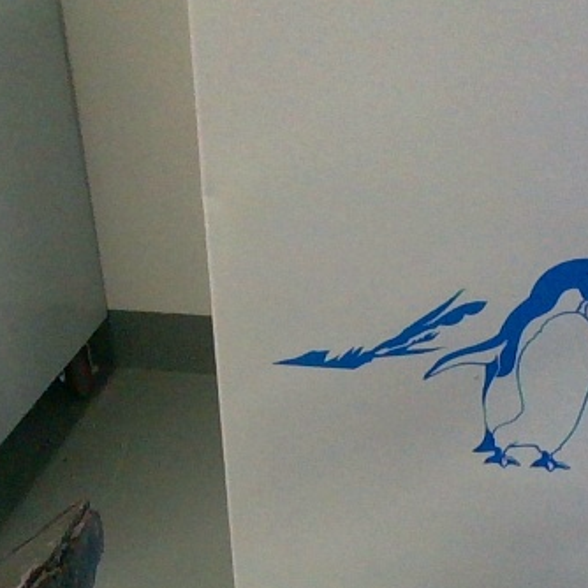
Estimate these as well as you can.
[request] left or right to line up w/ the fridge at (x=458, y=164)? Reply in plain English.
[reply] Pretty sure it's right.
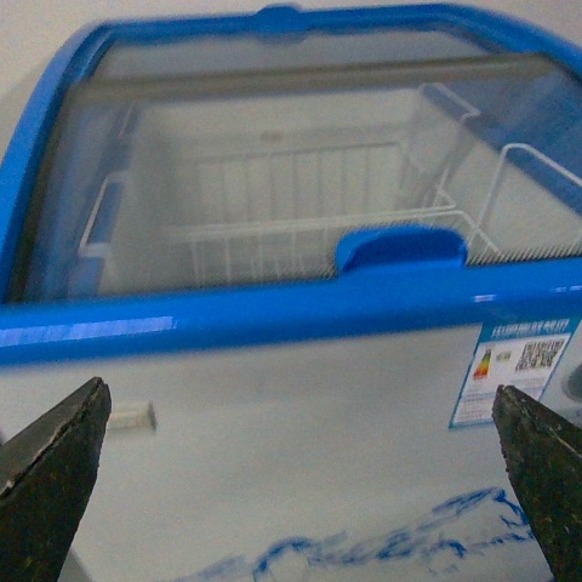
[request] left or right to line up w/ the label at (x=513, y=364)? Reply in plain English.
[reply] Pretty sure it's right.
